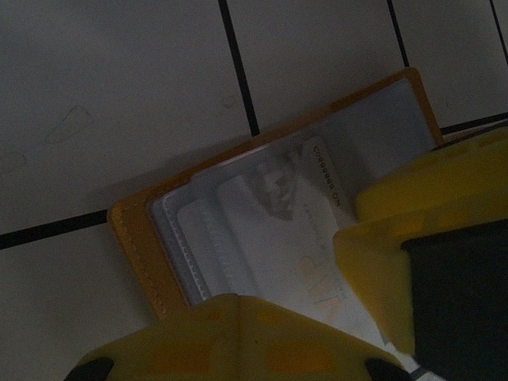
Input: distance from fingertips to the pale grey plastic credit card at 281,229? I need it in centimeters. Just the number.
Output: 5.0
